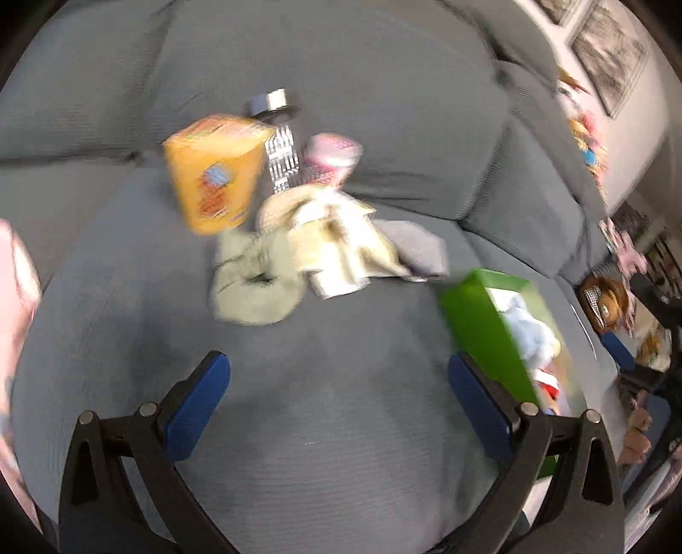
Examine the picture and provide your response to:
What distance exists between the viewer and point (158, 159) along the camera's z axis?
31.1 centimetres

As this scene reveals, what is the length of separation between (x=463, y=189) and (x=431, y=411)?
17.10 inches

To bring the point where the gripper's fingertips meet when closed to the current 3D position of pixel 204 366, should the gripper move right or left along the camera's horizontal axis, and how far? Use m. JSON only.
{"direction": "left", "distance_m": 0.053}

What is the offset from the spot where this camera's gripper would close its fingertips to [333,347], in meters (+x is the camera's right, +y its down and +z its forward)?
(-0.006, 0.026, 0.098)

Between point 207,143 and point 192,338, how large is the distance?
16.8 cm

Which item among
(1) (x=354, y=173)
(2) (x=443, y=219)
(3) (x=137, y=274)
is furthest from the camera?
(2) (x=443, y=219)

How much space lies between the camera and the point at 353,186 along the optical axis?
1.326ft

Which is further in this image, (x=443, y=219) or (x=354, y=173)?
(x=443, y=219)

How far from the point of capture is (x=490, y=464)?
195 millimetres

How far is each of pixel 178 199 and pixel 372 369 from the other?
0.995 ft

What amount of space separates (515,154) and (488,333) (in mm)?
478

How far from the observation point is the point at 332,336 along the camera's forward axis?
236 mm

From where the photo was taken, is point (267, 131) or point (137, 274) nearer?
point (137, 274)

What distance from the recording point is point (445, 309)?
0.32m

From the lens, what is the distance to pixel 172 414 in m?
0.06

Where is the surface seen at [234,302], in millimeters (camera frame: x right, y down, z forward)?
(-87, 19, 201)

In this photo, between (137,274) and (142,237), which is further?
(142,237)

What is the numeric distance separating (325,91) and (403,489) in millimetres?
460

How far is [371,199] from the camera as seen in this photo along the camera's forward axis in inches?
17.04

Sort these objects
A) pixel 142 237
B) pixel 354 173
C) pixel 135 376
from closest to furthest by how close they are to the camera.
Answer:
pixel 135 376
pixel 142 237
pixel 354 173

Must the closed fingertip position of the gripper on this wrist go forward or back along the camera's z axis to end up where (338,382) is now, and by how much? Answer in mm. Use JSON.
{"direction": "forward", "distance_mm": 77}

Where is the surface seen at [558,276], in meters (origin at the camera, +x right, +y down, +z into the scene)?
(0.951, -0.015, 0.858)

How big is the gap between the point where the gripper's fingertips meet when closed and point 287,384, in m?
0.09

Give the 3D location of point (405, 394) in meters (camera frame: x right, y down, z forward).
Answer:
(0.059, 0.106, 0.221)

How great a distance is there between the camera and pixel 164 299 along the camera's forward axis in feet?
0.63

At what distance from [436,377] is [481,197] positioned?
47.0 centimetres

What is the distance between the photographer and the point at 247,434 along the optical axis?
0.15m
